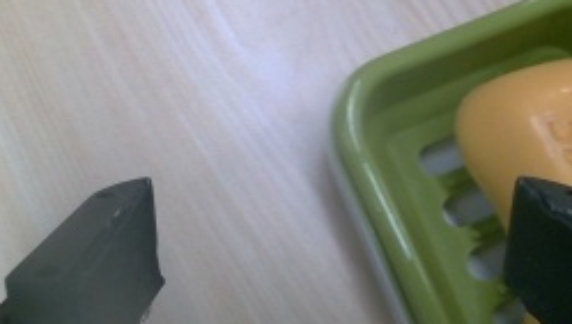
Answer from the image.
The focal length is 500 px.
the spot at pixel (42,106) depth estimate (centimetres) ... 17.4
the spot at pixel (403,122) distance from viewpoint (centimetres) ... 15.6
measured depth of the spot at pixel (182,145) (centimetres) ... 16.9
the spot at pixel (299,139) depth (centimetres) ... 16.9
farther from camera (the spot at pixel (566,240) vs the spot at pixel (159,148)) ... spot at pixel (159,148)
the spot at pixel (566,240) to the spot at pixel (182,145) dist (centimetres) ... 12.2
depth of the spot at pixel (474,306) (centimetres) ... 14.7
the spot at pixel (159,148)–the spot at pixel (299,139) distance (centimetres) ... 4.7
